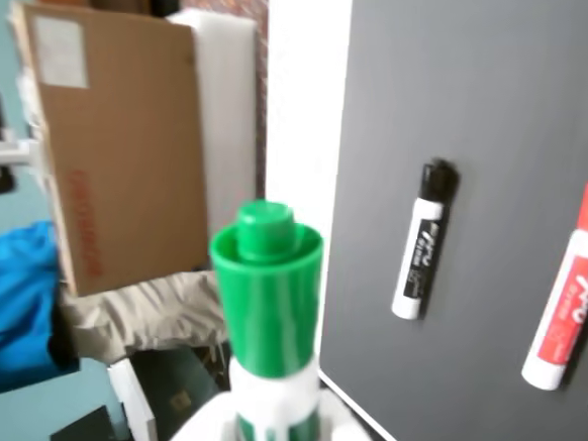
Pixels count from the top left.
The picture puts point (21, 438) at a depth of 329.5 cm.
The range from the camera to point (63, 199) is 60.6 cm.
From the camera's viewpoint, the closer of point (562, 72) and point (120, 439) is point (562, 72).
Seen from the camera, point (542, 76) lies at a depth of 20.7 cm.
